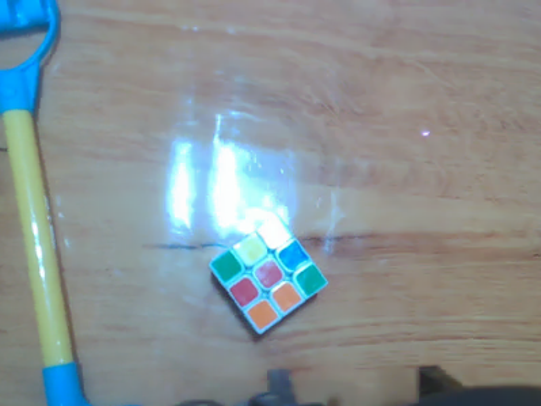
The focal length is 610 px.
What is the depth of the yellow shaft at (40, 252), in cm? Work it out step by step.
True size ≈ 17.3 cm
Edges: (16, 110), (59, 363)
Apparent size = √((59 − 16)² + (363 − 110)²) = 257 px
Depth = focal length × true size / apparent size = 610 × 17.3 / 257 = 41.1 cm
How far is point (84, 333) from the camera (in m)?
0.43
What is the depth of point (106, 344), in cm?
43.4
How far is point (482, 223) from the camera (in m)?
0.45
